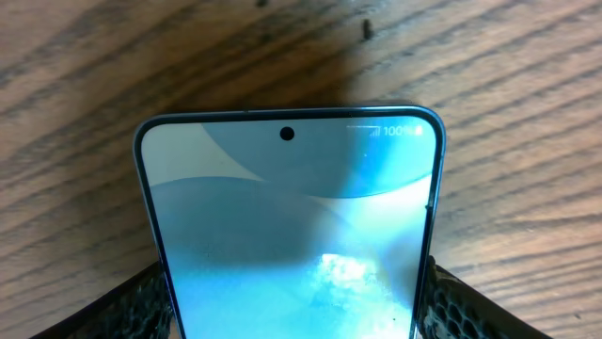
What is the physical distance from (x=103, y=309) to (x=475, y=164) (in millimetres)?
99

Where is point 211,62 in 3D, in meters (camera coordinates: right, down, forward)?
(-0.022, -0.026, 0.074)

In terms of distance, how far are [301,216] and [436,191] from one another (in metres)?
0.037

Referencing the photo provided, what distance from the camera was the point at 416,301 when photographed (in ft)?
0.296

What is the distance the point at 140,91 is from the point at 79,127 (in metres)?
0.020

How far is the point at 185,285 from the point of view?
90mm

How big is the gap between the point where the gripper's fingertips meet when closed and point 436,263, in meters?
0.045

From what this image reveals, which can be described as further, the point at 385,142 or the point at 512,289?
the point at 512,289

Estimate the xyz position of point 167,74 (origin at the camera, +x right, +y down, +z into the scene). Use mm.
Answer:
(-33, -23, 75)

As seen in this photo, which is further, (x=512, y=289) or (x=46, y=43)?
(x=512, y=289)

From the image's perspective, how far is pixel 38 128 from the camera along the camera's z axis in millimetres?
79

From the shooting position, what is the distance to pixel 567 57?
7.7 centimetres

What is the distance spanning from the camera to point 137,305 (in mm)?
72

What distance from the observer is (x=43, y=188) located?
85 mm

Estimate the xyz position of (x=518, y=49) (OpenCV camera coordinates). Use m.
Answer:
(0.054, -0.030, 0.076)

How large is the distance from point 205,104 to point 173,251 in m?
0.042

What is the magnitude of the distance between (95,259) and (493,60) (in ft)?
0.416

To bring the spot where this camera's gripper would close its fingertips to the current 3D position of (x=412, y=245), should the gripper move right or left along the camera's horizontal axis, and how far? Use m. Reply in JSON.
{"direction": "right", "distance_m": 0.032}

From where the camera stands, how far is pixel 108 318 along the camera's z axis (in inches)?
2.44

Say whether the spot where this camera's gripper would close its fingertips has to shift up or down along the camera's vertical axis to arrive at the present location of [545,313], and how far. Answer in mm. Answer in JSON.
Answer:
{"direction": "down", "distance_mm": 18}

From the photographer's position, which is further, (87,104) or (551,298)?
(551,298)

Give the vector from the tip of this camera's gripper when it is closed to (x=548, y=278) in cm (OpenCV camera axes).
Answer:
(8.5, 0.3, 0.8)

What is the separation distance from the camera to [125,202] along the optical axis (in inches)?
3.44

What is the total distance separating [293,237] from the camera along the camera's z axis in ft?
0.273

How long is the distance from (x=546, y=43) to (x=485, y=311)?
6.6 cm
